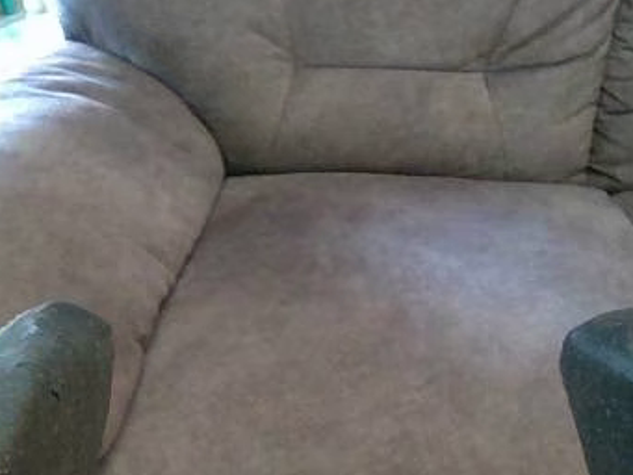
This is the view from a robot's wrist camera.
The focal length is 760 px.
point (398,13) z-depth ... 0.908 meters
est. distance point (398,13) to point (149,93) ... 0.305 meters
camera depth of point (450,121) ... 0.927 meters
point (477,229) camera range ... 0.802 meters
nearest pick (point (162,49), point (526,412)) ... point (526,412)
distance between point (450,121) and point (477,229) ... 0.181 meters
